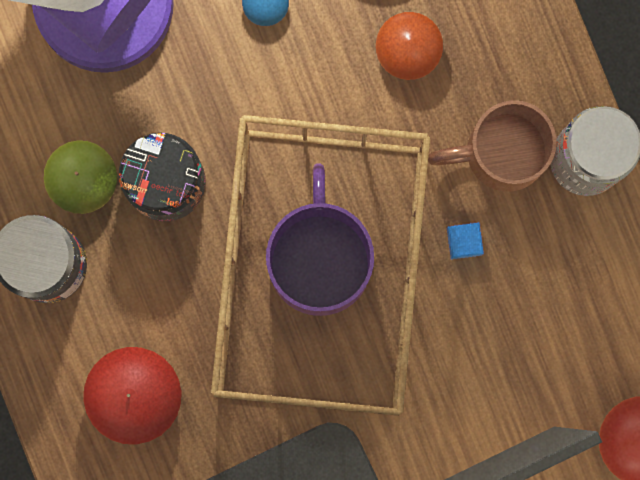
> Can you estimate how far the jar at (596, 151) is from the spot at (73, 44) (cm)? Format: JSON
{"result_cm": 45}
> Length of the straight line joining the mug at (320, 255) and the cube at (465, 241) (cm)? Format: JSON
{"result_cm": 12}
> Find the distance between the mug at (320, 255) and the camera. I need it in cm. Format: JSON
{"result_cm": 213}
